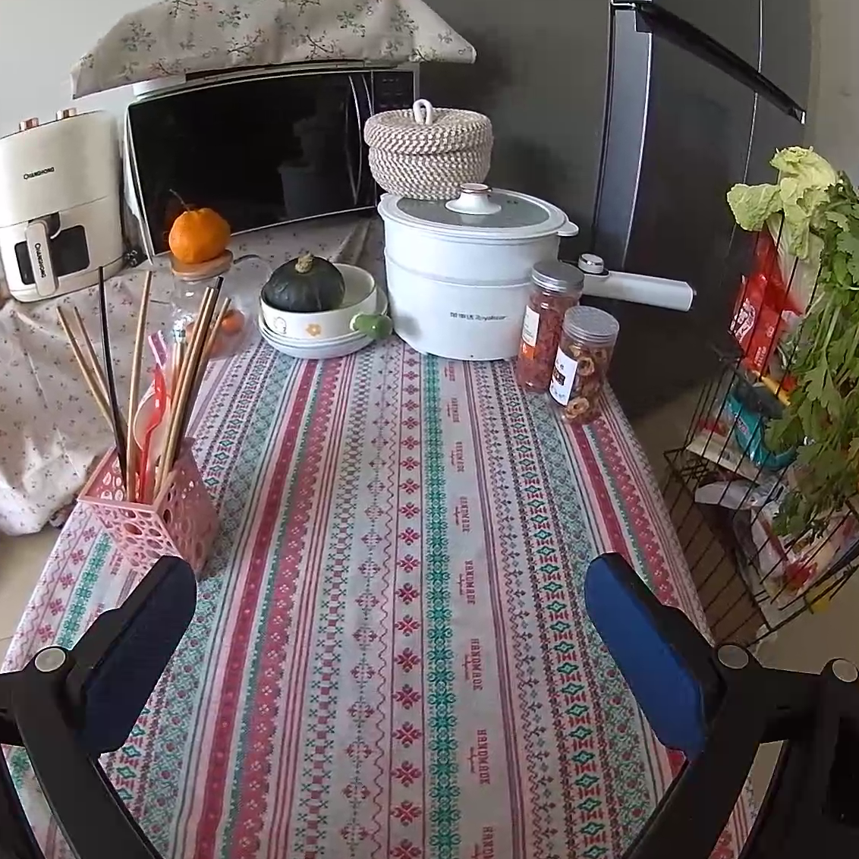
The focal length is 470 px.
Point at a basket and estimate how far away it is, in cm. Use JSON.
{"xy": [425, 149], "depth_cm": 47.6}
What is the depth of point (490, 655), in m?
0.303
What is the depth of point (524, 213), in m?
0.519
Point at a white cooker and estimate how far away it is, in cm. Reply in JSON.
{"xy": [458, 259], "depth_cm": 47.5}
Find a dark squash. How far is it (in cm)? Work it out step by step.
Location: (306, 283)
Opposite edges: (266, 282), (344, 282)
Size in the image = 344 - 266 = 78 px
Actual size ≈ 9.8 cm
Depth = focal length × actual size / size in the image = 470 × 9.8 / 78 = 59.1 cm
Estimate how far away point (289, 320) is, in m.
0.539
